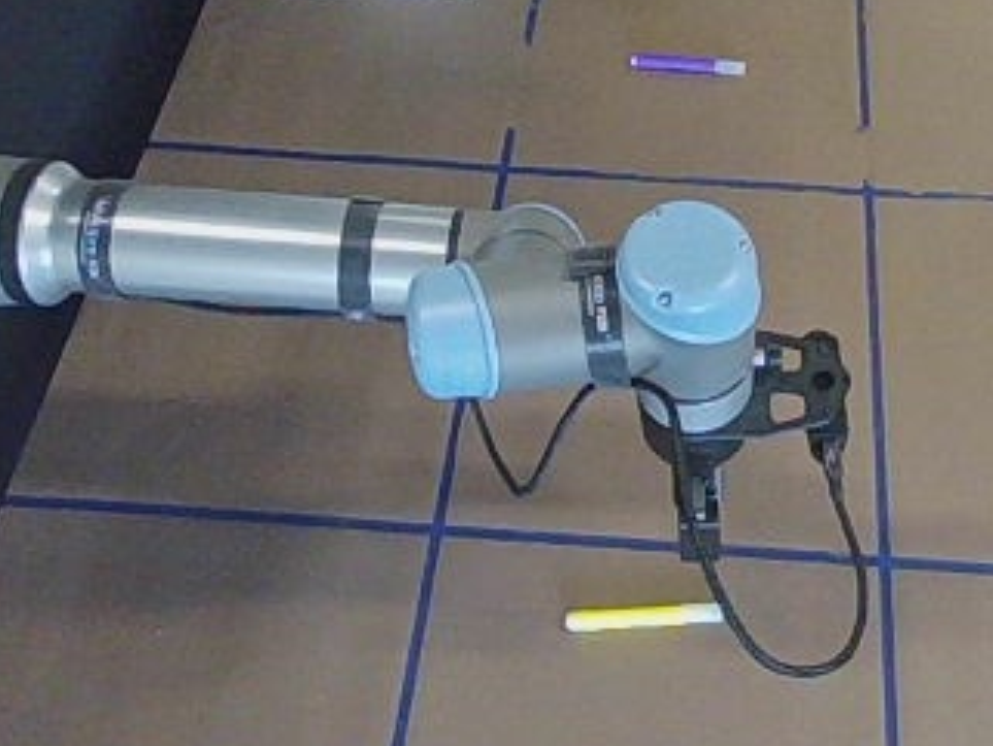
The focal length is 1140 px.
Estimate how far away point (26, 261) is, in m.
0.71
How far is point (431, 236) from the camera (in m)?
0.74
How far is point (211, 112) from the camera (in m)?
1.30
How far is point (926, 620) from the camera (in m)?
0.98
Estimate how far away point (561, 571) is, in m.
1.00
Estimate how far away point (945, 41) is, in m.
1.37
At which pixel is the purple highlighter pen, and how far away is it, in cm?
(719, 66), 134.0 cm
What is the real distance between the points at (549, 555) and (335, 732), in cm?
22.0
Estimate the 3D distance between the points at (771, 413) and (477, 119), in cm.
68.0
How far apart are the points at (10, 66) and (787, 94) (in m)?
0.81
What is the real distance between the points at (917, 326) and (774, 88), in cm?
33.6
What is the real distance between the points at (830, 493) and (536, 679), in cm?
30.6
